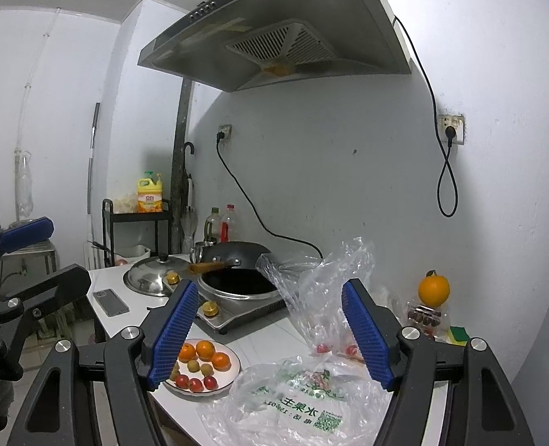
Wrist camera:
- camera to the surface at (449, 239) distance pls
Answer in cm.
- 64.3 centimetres
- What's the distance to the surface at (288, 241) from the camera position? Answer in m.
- 1.005 metres
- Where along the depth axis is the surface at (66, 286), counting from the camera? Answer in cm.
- 9.5 centimetres
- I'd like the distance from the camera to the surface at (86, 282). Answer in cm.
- 10.7 centimetres
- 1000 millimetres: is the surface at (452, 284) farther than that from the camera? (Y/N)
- N
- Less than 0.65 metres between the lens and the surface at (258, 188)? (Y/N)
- N
